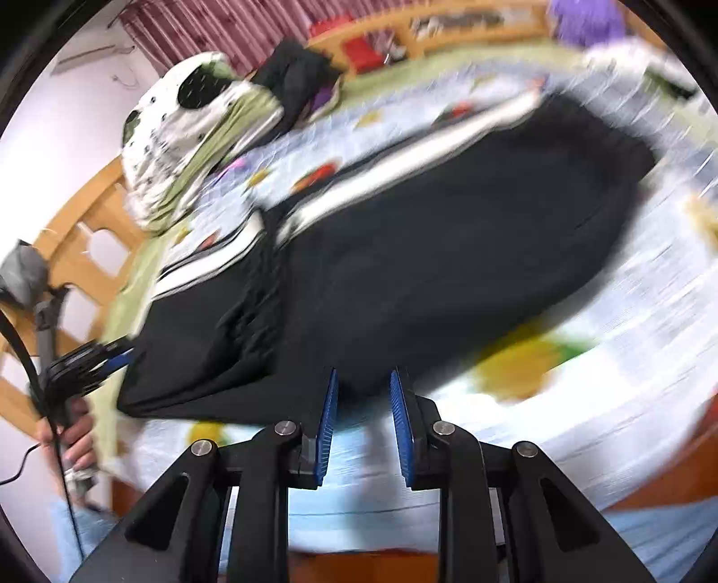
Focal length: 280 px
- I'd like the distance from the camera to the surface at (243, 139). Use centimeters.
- Around 58 cm
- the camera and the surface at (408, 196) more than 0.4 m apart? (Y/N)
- N
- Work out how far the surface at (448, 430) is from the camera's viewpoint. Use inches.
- Around 3 in
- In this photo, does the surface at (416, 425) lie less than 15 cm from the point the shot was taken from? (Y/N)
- Y
